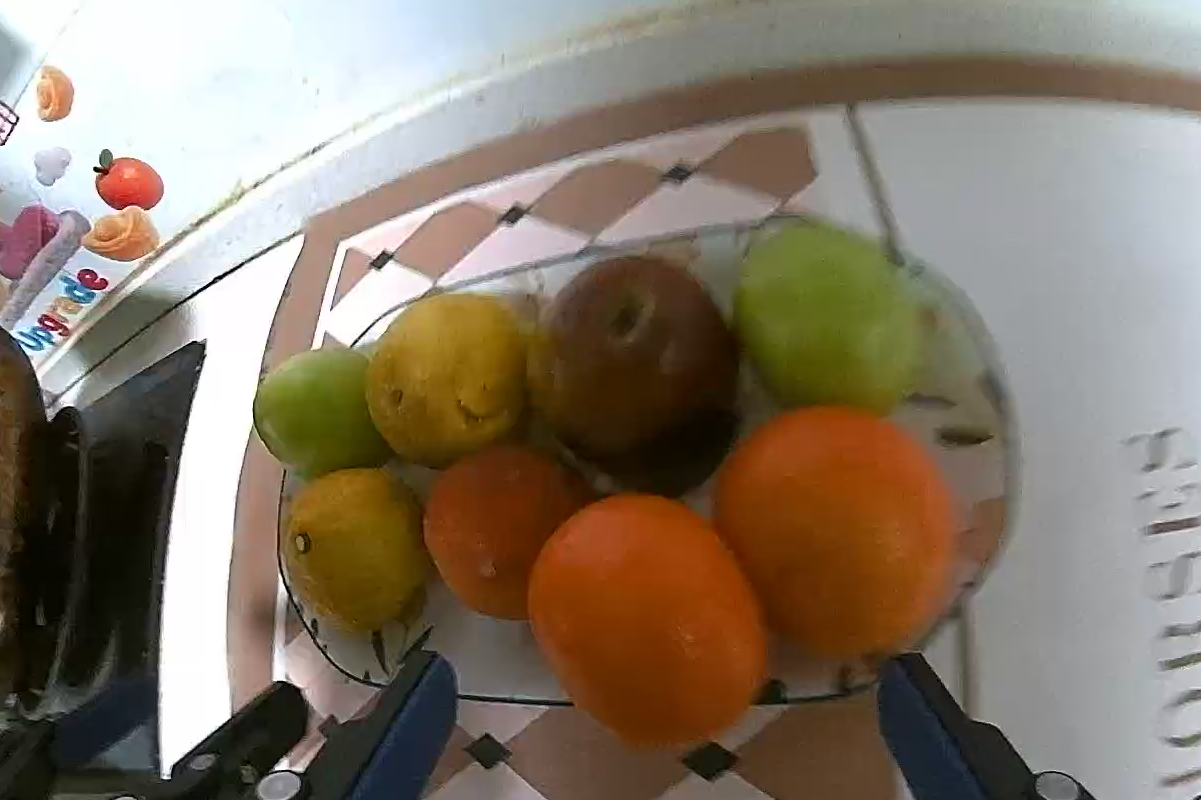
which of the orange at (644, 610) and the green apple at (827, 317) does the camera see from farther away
the green apple
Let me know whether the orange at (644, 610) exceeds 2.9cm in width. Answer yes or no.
yes
